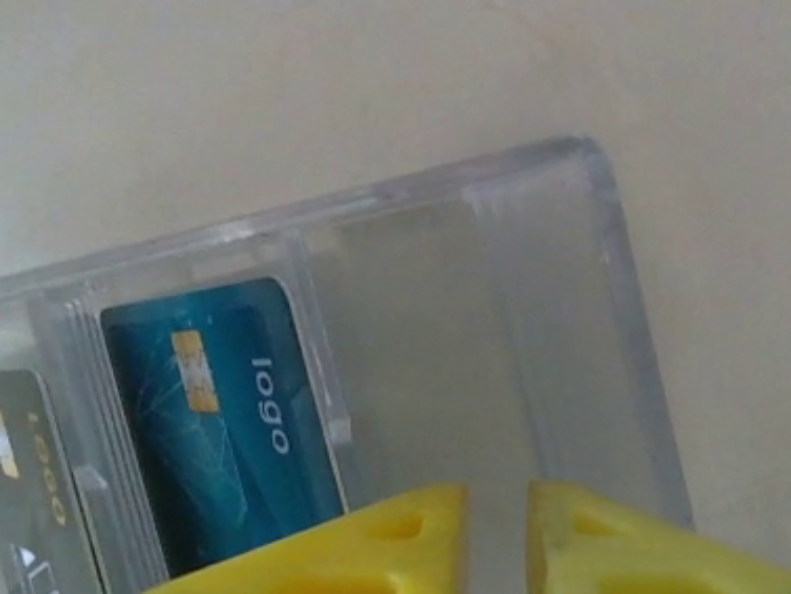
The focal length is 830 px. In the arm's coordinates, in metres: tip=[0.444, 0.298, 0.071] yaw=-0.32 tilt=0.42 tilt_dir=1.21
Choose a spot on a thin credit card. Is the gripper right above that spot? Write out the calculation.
Thin credit card: at (40, 538)
Spot straight below the gripper: (492, 421)
Error right in the image ≈ -0.064 m
Error up in the image ≈ -0.011 m
Image right, in the arm's axes = (cos(yaw), sin(yaw)) = (cos(-0.32), sin(-0.32)) = (0.949, -0.315)
Image up, in the arm's axes = (-sin(yaw), cos(yaw)) = (0.315, 0.949)
Move = error right * image right + error up * image up = -0.064 * (0.949, -0.315) + (-0.011) * (0.315, 0.949) = (-0.064, 0.010) m
Target = tip + move = (0.444, 0.298) + (-0.064, 0.010) = (0.380, 0.308) m
Length of the move = sqrt((-0.064)^2 + 0.010^2) = 0.065 m
Lined up (within 0.02 m)? 0.065 >= 0.02, so no
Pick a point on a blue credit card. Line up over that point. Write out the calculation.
Blue credit card: at (208, 364)
Spot straight below the gripper: (492, 421)
Error right in the image ≈ -0.036 m
Error up in the image ≈ 0.017 m
Image right, in the arm's axes = (cos(yaw), sin(yaw)) = (cos(-0.32), sin(-0.32)) = (0.949, -0.315)
Image up, in the arm's axes = (-sin(yaw), cos(yaw)) = (0.315, 0.949)
Move = error right * image right + error up * image up = -0.036 * (0.949, -0.315) + 0.017 * (0.315, 0.949) = (-0.029, 0.027) m
Target = tip + move = (0.444, 0.298) + (-0.029, 0.027) = (0.415, 0.325) m
Length of the move = sqrt((-0.029)^2 + 0.027^2) = 0.040 m
Lined up to begin with (within 0.02 m)? 0.040 >= 0.02, so no
